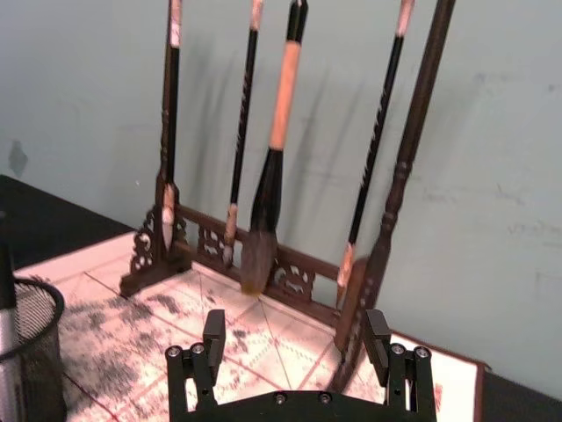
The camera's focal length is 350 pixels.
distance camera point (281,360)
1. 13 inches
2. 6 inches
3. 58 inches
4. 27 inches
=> 1.
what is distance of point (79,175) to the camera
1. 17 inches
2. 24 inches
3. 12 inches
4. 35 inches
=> 2.
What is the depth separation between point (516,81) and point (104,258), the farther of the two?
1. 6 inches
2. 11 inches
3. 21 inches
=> 1.
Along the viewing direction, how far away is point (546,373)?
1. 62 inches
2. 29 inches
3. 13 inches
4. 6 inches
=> 3.
